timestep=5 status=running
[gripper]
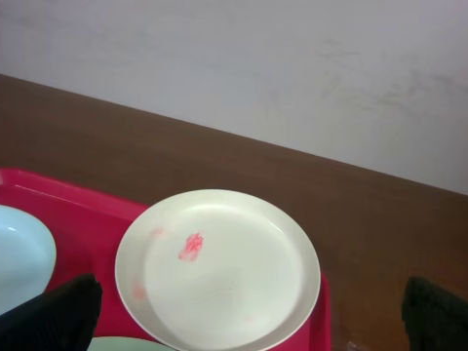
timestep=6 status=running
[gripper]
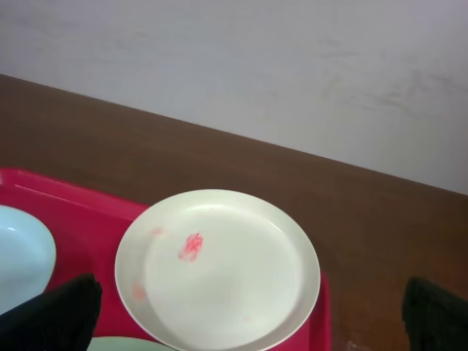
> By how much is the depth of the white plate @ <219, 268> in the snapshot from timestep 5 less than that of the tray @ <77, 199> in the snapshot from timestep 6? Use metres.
0.056 m
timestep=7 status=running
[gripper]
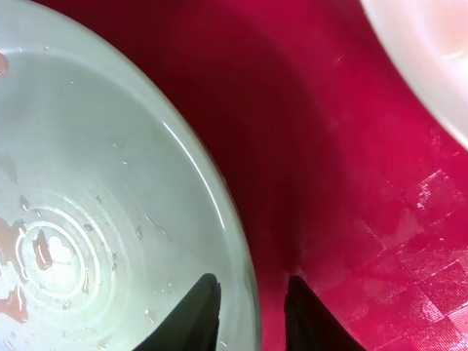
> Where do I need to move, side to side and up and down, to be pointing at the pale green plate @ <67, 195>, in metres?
0.068 m left / 0.015 m up
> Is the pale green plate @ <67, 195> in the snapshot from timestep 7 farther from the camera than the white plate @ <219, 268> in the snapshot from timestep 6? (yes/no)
no
